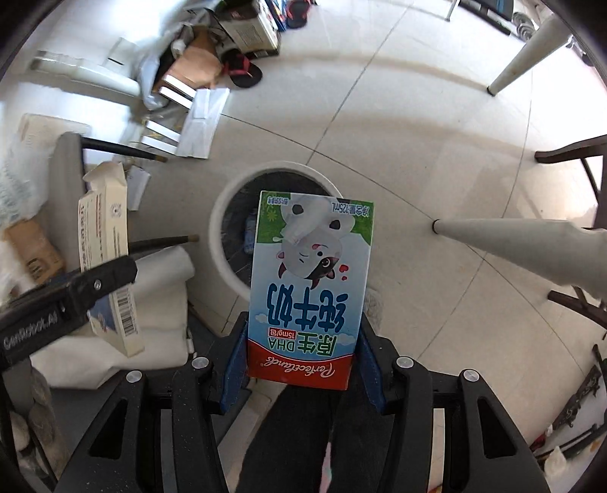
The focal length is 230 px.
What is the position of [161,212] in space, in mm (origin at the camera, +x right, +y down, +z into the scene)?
(-497, -157, 725)

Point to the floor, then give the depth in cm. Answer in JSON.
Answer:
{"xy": [398, 152], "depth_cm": 55.8}

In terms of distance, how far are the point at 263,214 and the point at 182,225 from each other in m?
0.727

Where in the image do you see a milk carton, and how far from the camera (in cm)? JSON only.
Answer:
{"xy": [309, 288], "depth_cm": 9.7}

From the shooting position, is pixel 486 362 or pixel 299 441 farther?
pixel 486 362

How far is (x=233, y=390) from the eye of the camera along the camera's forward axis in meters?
0.074

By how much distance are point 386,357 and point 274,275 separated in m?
0.056

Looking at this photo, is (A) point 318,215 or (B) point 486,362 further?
(B) point 486,362

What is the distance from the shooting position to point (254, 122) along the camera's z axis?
24.43 inches

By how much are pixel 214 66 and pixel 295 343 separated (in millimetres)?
882

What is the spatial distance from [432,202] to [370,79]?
0.411m

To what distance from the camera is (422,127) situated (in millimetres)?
531

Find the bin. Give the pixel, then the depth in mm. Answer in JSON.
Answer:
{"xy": [228, 212], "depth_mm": 411}

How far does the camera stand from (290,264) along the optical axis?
0.098 meters

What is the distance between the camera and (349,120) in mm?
570

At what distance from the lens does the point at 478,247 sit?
34.9cm

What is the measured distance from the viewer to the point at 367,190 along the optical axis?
59.1cm

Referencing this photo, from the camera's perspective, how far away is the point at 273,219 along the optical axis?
0.099 m

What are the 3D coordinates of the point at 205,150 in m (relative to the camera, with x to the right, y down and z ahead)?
(-0.298, -0.333, 0.641)

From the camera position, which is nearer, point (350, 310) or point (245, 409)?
point (350, 310)
